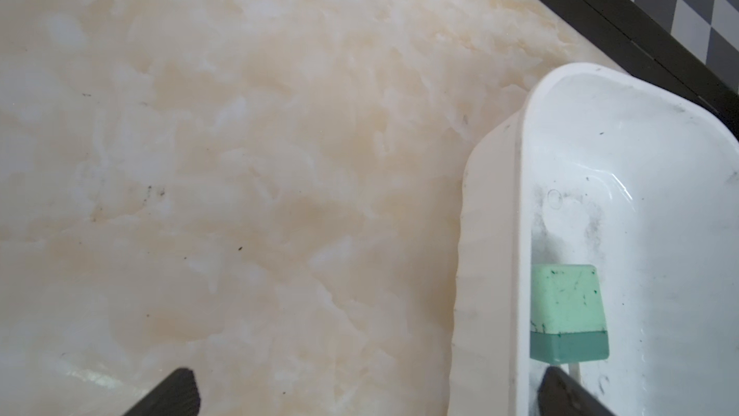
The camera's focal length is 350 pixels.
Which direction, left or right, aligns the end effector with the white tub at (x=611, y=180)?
right
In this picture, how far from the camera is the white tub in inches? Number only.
9.1
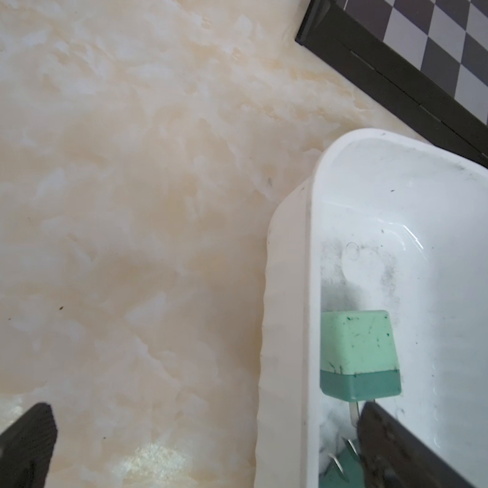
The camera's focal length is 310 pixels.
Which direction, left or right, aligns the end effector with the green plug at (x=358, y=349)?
right
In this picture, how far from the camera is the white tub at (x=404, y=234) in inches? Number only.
9.3
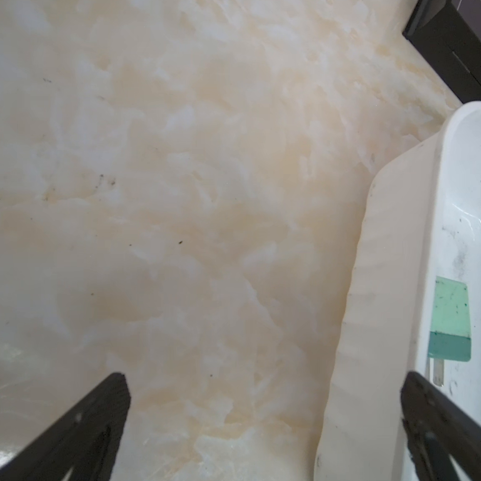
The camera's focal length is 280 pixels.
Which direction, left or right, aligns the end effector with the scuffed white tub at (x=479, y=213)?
right
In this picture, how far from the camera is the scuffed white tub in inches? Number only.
8.8
